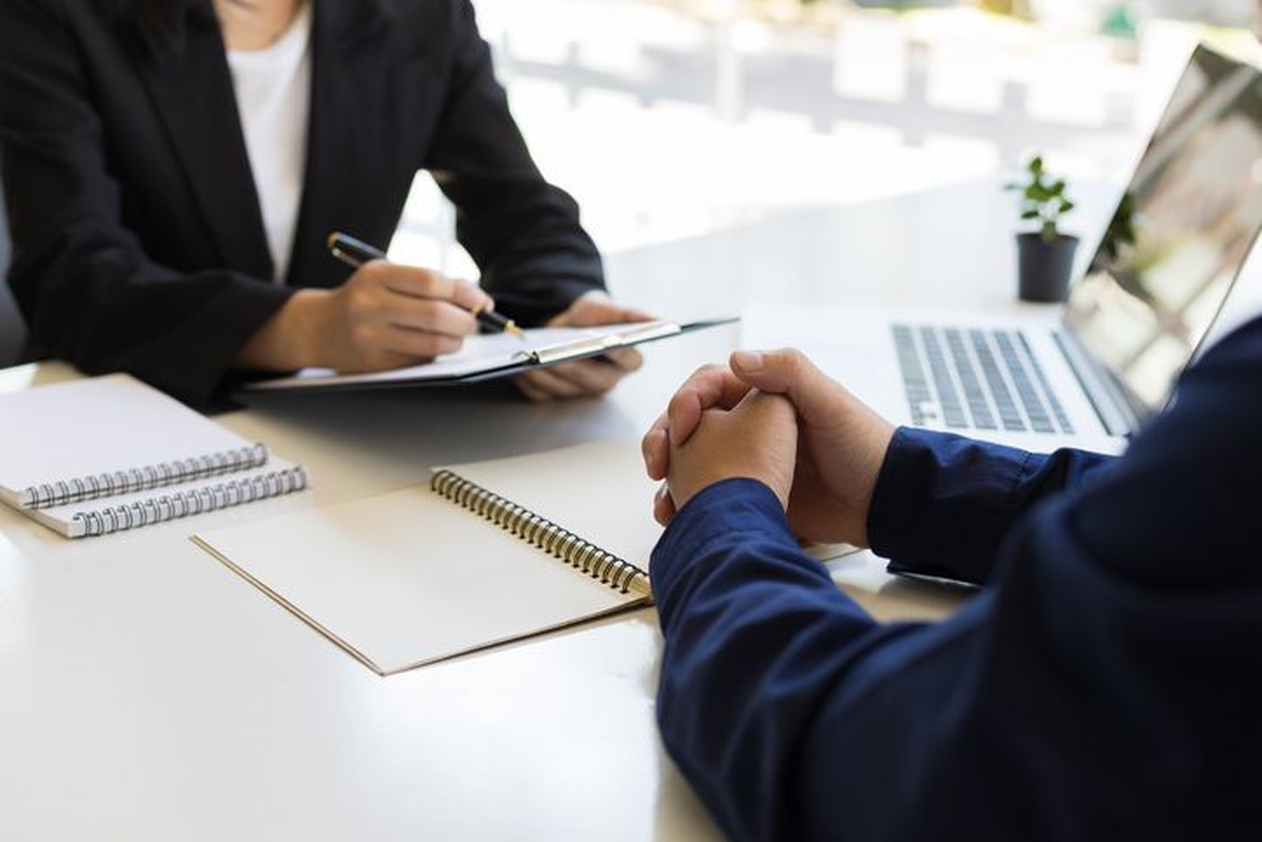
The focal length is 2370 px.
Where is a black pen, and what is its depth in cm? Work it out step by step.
Location: (368, 253)
Endpoints: (328, 239), (525, 335)
Span in pixels = √((525 − 328)² + (335 − 239)²) = 219 px
Actual span ≈ 13.4 cm
Distance = focal length × actual span / span in pixels = 2370 × 13.4 / 219 = 145.0 cm
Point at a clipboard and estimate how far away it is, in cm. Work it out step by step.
Location: (492, 358)
Endpoints: (244, 389), (736, 319)
Span in pixels = √((736 − 244)² + (389 − 319)²) = 497 px
Actual span ≈ 27.6 cm
Distance = focal length × actual span / span in pixels = 2370 × 27.6 / 497 = 131.6 cm
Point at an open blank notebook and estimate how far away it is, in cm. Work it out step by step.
Location: (459, 556)
Endpoints: (201, 546), (654, 525)
Span in pixels = √((654 − 201)² + (546 − 525)²) = 453 px
Actual span ≈ 22.1 cm
Distance = focal length × actual span / span in pixels = 2370 × 22.1 / 453 = 115.6 cm
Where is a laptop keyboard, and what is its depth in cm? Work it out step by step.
Location: (975, 380)
Endpoints: (895, 347), (1072, 427)
Span in pixels = √((1072 − 895)² + (427 − 347)²) = 194 px
Actual span ≈ 12.0 cm
Distance = focal length × actual span / span in pixels = 2370 × 12.0 / 194 = 146.6 cm
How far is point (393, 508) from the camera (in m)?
1.219
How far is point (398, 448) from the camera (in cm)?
133.2
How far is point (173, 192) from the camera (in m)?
1.600
